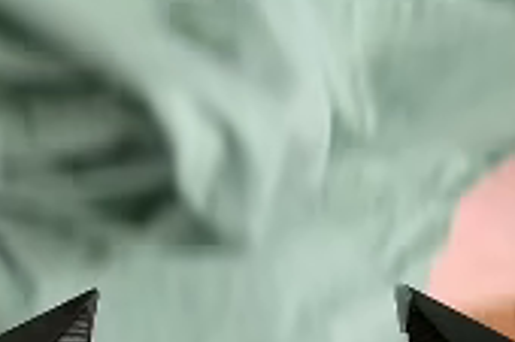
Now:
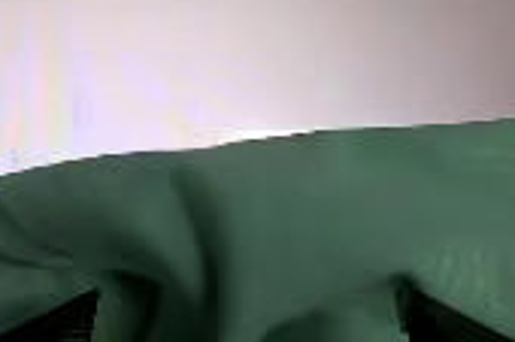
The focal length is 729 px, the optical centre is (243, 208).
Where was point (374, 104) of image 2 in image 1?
out of view
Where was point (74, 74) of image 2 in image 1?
out of view
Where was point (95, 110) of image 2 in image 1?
out of view
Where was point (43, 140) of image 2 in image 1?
out of view
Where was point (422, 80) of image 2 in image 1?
out of view
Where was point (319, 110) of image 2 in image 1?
out of view
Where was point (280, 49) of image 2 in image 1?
out of view
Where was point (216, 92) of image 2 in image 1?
out of view
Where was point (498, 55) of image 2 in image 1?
out of view
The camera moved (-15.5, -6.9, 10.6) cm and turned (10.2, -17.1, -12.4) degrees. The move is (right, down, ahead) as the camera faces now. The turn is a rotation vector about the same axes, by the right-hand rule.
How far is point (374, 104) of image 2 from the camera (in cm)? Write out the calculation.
Match in image 1: out of view, so can't triangulate
Depth by eye: about 21.0 cm
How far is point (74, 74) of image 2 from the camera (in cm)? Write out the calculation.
Match in image 1: out of view, so can't triangulate
Depth by eye: about 19.7 cm
